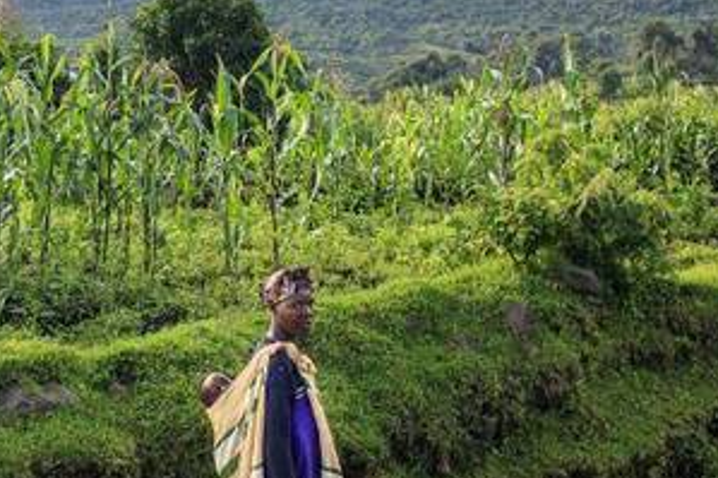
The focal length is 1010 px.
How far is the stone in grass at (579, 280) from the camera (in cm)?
757.8
